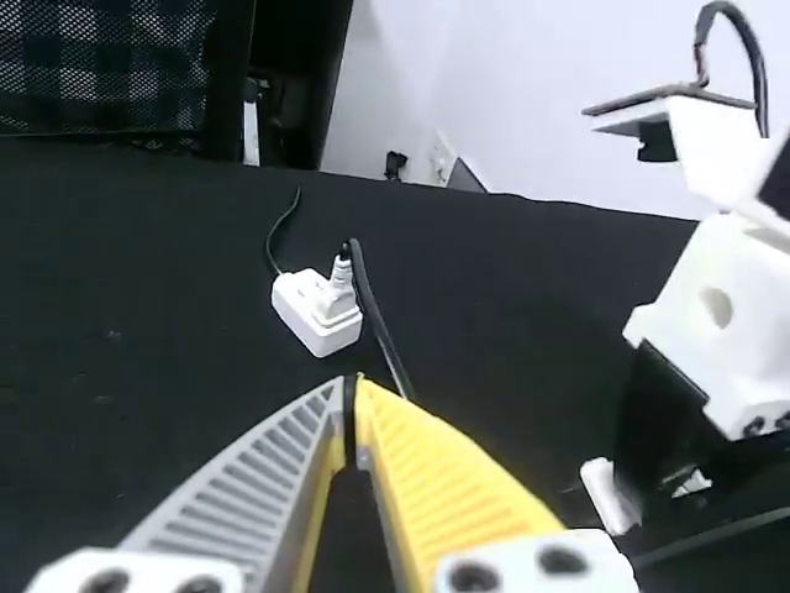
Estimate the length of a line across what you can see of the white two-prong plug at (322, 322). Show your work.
Real size: about 4.7 cm
Edge pixels: (307, 270), (332, 352)
Size in pixels = sqrt((332 - 307)^2 + (352 - 270)^2) = 86 px
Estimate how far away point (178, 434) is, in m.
0.237
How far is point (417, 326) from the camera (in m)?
0.326
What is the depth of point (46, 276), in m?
0.286
